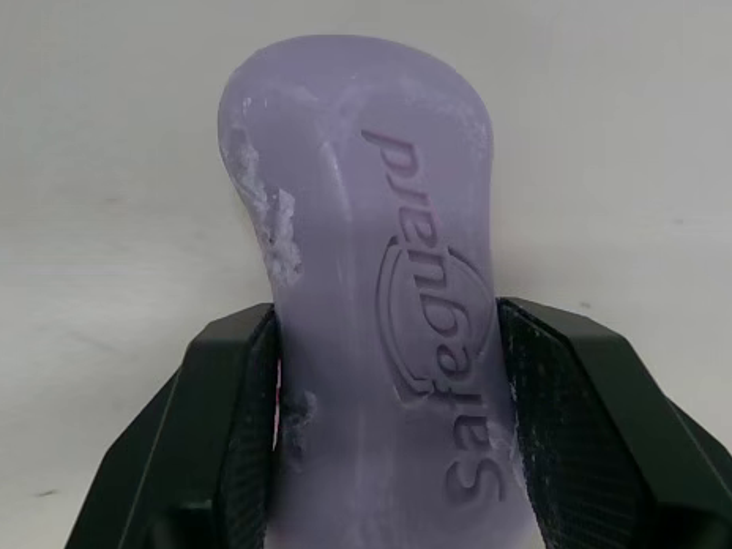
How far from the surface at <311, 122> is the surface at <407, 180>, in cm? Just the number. 1.7
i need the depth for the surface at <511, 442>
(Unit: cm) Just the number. 8.8
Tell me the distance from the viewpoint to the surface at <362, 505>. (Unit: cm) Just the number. 8.2
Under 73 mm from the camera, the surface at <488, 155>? Nope.
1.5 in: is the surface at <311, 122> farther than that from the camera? Yep.
